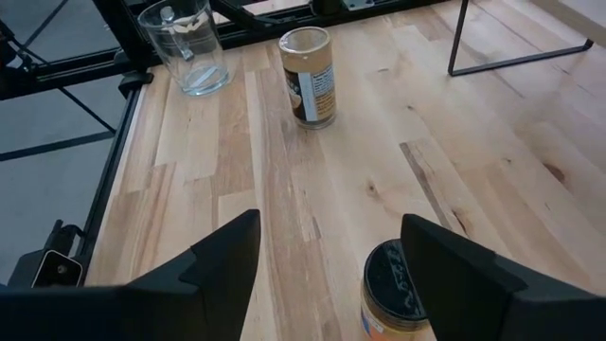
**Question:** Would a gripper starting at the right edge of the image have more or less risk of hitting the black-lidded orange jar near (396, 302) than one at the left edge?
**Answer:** more

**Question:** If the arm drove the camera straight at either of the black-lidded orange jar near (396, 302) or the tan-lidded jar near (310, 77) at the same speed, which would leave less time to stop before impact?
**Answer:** the black-lidded orange jar

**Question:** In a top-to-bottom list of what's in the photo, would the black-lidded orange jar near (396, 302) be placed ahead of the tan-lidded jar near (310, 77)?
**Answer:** no

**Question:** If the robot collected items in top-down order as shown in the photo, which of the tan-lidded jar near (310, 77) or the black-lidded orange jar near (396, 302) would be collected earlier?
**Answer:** the tan-lidded jar

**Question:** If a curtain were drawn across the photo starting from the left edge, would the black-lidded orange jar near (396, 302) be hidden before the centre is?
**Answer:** no

